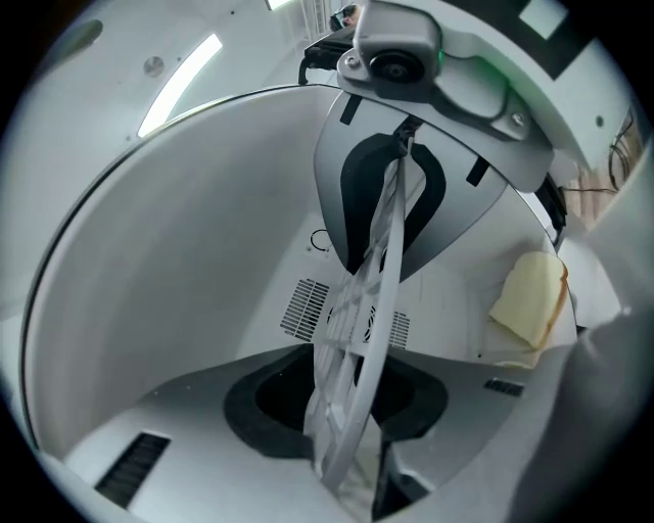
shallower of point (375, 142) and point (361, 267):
point (375, 142)
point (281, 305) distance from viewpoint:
211 millimetres
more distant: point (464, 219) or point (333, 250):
point (333, 250)
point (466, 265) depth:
257 millimetres
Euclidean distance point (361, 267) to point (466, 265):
297 millimetres
